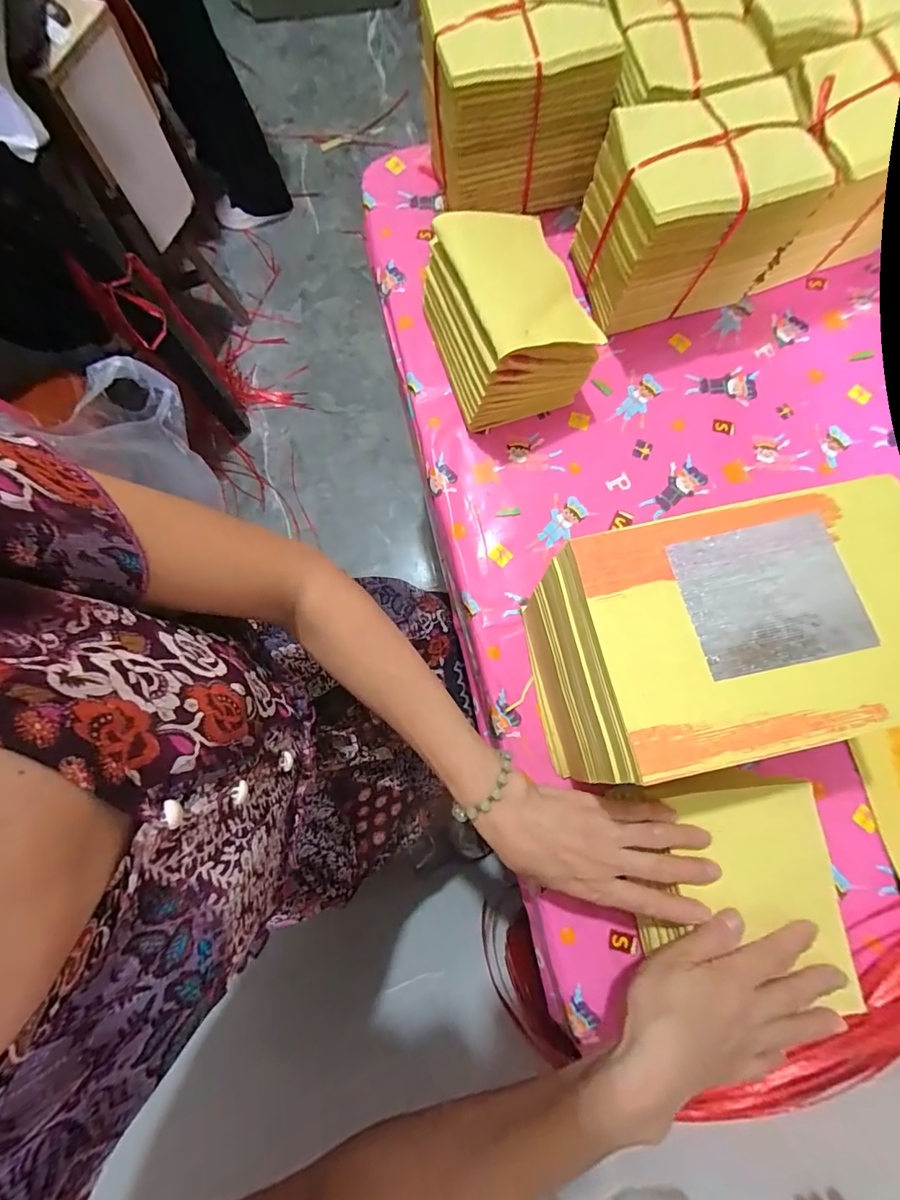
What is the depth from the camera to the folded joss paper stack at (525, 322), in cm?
44.8
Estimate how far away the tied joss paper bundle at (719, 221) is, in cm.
44.3
